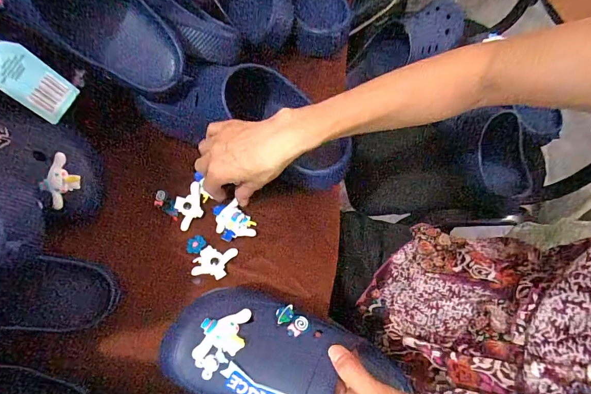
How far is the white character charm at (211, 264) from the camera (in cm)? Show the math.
Opposite edges: (191, 275), (237, 249)
Physical size ≈ 6.4 cm
Apparent size = √((237 − 191)² + (275 − 249)²) = 53 px
Focal length ≈ 350 px
Distance = focal length × physical size ÷ apparent size = 350 × 6.4 ÷ 53 = 42.3 cm
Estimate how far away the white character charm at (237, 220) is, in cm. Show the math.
Opposite edges: (215, 231), (256, 222)
Physical size ≈ 5.2 cm
Apparent size = √((256 − 215)² + (231 − 222)²) = 42 px
Distance = focal length × physical size ÷ apparent size = 350 × 5.2 ÷ 42 = 43.3 cm
